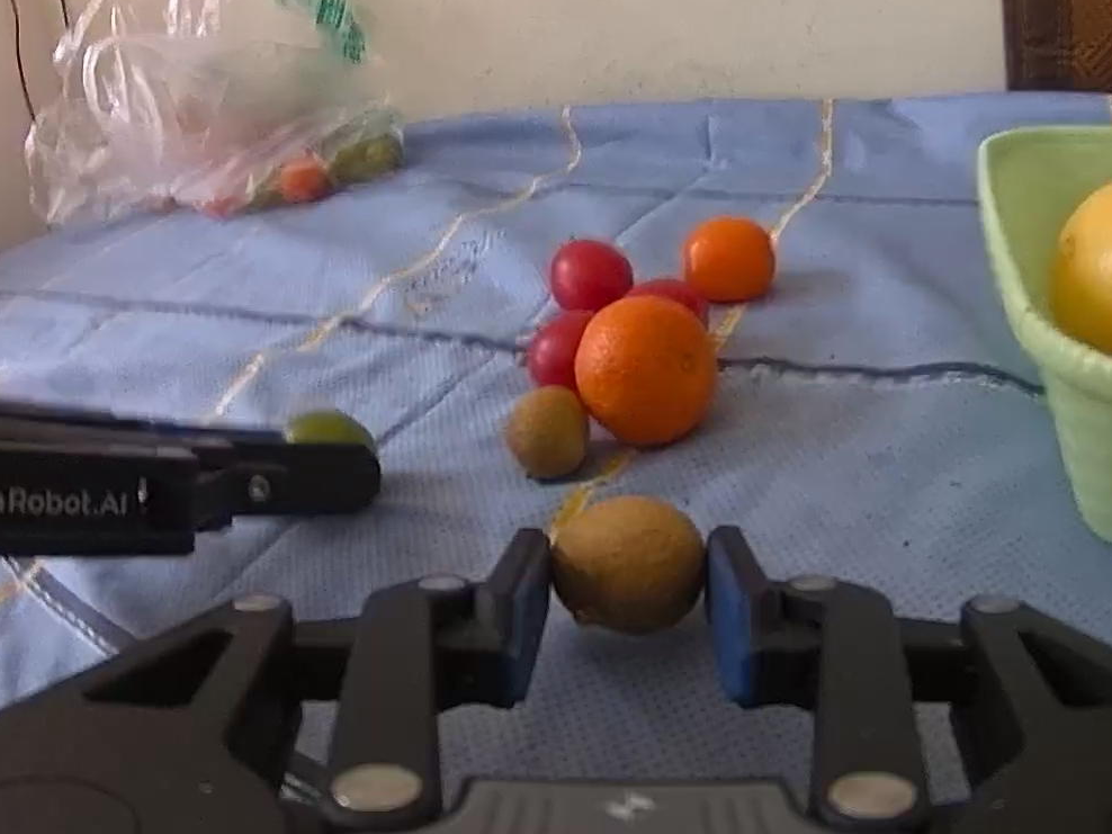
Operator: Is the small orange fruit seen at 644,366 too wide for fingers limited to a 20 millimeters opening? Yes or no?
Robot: Yes.
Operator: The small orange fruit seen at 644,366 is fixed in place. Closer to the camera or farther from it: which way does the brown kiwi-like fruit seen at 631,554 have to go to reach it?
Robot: Farther.
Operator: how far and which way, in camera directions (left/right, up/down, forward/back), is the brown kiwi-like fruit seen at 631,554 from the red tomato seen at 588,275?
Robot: Right 13 millimeters; down 59 millimeters; back 152 millimeters.
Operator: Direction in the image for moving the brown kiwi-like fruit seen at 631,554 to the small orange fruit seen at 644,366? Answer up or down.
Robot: Up.
